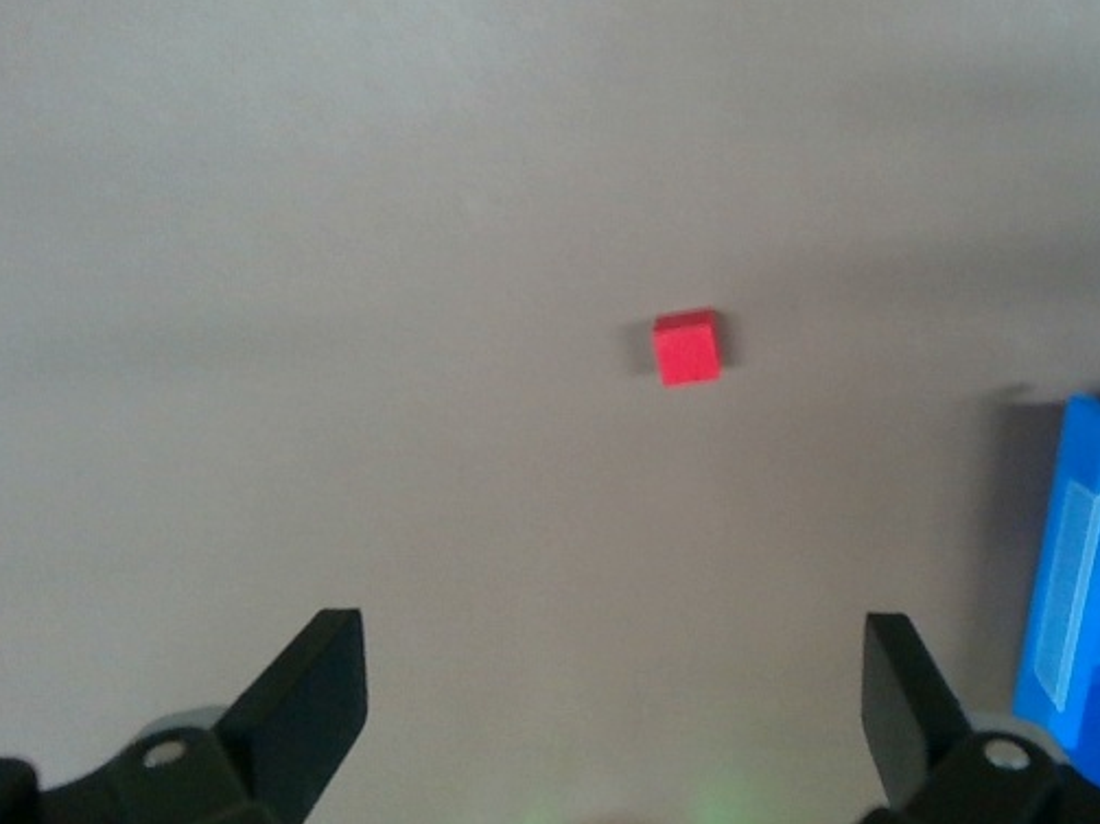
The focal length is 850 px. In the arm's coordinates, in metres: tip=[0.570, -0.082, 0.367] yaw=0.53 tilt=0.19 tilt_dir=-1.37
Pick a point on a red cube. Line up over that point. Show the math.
Red cube: pixel (685, 337)
Where the gripper would land: (690, 285)
Error right in the image ≈ -0.003 m
Error up in the image ≈ -0.028 m
Image right, in the arm's axes = (cos(yaw), sin(yaw)) = (cos(0.53), sin(0.53)) = (0.863, 0.506)
Image up, in the arm's axes = (-sin(yaw), cos(yaw)) = (-0.506, 0.863)
Move = error right × image right + error up × image up = -0.003 × (0.863, 0.506) + (-0.028) × (-0.506, 0.863) = (0.012, -0.026) m
Goal = tip + move = (0.570, -0.082) + (0.012, -0.026) = (0.582, -0.108) m
Distance to move = √(0.012² + (-0.026)²) = 0.029 m
Lined up to begin with (within 0.02 m)? 0.029 ≥ 0.02, so no
